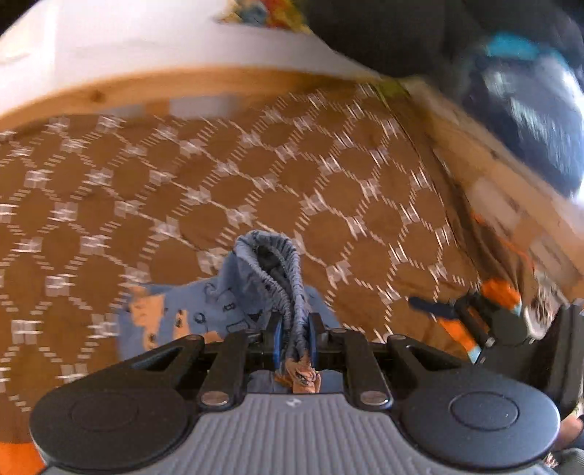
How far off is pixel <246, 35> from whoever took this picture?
~16.5in
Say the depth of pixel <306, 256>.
~13.9in
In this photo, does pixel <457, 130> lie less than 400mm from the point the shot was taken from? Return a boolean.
false
